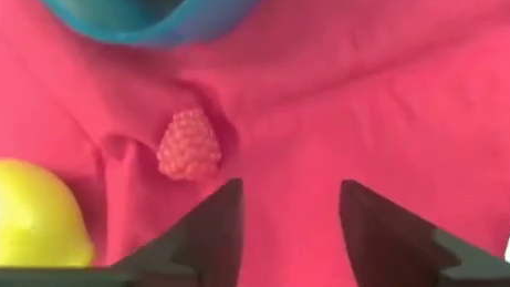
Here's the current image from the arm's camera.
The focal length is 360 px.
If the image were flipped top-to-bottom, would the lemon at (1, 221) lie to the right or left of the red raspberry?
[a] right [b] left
[b]
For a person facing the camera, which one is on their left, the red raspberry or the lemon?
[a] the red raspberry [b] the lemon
[a]
